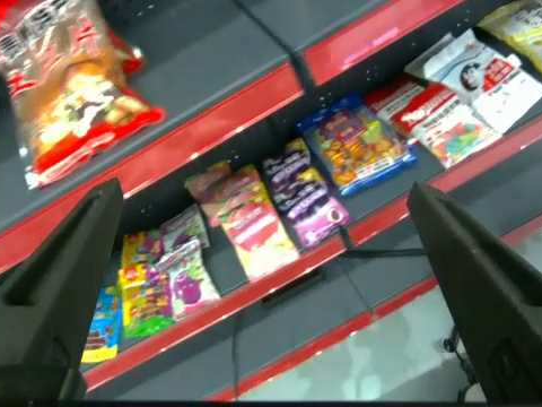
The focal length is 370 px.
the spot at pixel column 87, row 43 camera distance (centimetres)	42.1
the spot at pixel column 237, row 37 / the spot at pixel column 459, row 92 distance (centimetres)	53.8
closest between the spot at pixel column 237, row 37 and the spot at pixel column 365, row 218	spot at pixel column 237, row 37
